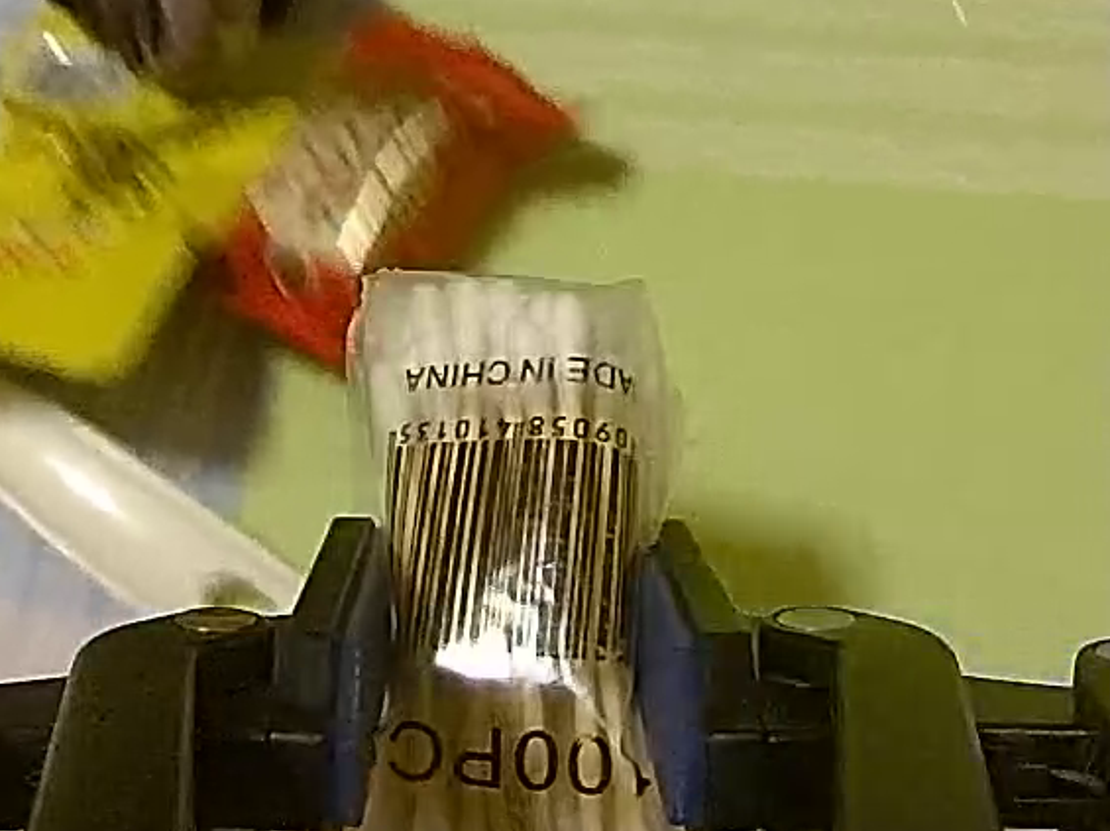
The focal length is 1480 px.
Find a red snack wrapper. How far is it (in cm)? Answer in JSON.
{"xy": [397, 162], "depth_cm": 23.8}
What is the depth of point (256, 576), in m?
0.225
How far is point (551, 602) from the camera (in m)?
0.125
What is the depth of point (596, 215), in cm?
26.1
